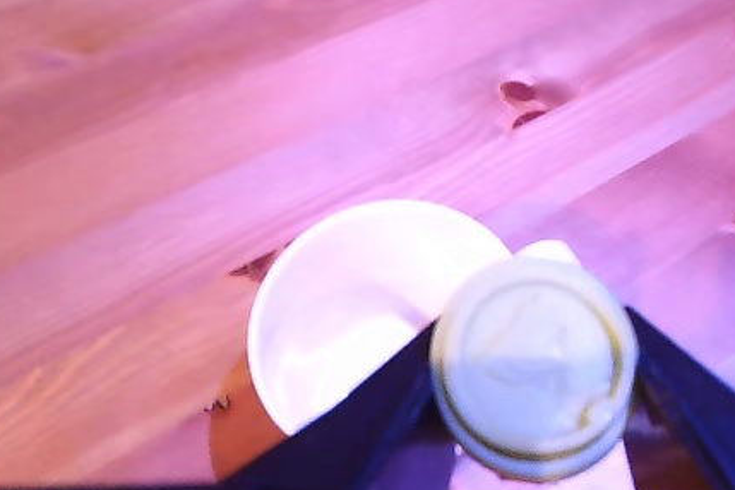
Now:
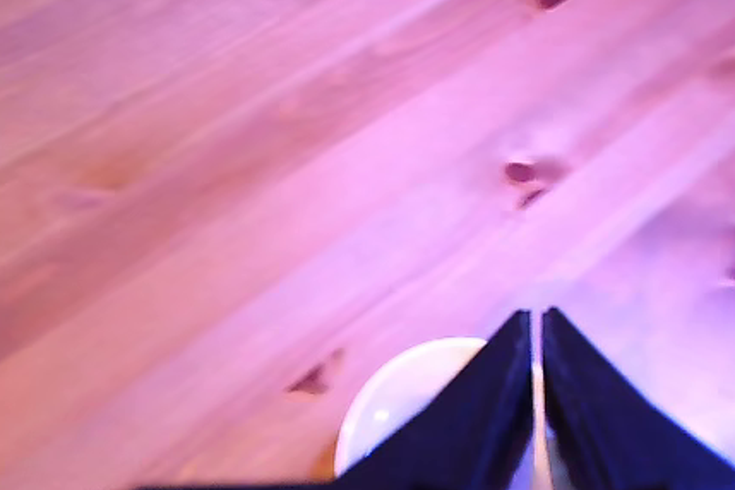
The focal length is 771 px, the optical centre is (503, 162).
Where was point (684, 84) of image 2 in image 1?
[710, 28]
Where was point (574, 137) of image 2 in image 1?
[583, 65]
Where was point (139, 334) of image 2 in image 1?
[80, 198]
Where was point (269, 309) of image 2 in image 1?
[225, 190]
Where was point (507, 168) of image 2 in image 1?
[506, 86]
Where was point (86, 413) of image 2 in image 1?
[5, 269]
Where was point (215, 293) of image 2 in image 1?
[169, 168]
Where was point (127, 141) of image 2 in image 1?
[107, 10]
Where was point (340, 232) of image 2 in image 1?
[315, 125]
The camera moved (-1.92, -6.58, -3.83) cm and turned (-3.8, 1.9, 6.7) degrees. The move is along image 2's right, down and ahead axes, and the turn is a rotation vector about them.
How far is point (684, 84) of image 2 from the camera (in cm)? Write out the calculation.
Match in image 1: (710, 28)
Lens distortion: small
With the camera's turn undone = (710, 28) rotated by (3.8, -1.9, -6.7) degrees = (666, -46)
Shift in y = -46 - 84 = -130 px
Pixels from centre = -46 - 162 = -208 px
Depth = (focal length * move down - pixels from centre * move ahead) / shift = (771 * (-6.58) - (-208) * (-3.83)) / (-130) = (-5073.18 - 796.64) / (-130) = -5869.82 / (-130) = 45.2 cm
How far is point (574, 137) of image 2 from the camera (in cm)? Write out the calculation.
Match in image 1: (583, 65)
Lens distortion: small
With the camera's turn undone = (583, 65) rotated by (3.8, -1.9, -6.7) degrees = (543, 6)
Shift in y = 6 - 137 = -131 px
Pixels from centre = 6 - 162 = -156 px
Depth = (focal length * move down - pixels from centre * move ahead) / shift = (771 * (-6.58) - (-156) * (-3.83)) / (-131) = (-5073.18 - 597.48) / (-131) = -5670.66 / (-131) = 43.3 cm
